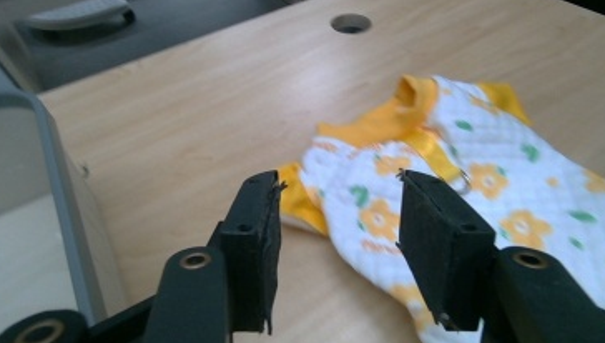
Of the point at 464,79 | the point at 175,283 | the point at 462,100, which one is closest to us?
the point at 175,283

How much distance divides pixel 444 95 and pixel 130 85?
0.305 meters

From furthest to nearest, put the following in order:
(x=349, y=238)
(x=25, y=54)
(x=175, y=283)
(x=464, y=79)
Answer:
1. (x=25, y=54)
2. (x=464, y=79)
3. (x=349, y=238)
4. (x=175, y=283)

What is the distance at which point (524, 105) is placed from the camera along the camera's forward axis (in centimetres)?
33.0

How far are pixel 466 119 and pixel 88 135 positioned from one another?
0.324 metres

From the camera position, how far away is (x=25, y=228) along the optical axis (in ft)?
0.864

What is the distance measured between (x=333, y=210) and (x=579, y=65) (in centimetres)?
31.9

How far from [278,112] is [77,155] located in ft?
0.588

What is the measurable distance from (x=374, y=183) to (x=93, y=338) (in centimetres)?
20.6

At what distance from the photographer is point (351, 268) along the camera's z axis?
0.233m

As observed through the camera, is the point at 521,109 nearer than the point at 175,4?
Yes

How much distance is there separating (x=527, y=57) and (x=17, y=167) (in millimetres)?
471

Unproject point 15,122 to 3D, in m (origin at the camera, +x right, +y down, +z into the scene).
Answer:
(-0.187, -0.032, 0.235)

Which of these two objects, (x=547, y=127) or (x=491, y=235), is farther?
(x=547, y=127)

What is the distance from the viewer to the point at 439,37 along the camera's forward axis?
16.21 inches

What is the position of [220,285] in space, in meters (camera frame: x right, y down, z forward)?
(-0.014, 0.019, 0.061)

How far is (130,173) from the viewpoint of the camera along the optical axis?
0.295 m

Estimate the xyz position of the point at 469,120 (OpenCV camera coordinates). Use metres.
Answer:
(0.128, -0.039, 0.276)

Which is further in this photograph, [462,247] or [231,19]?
[231,19]

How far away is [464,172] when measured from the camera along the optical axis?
0.866 feet

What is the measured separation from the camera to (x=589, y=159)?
11.22 inches

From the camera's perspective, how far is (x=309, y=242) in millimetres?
248

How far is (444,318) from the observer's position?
0.251 feet
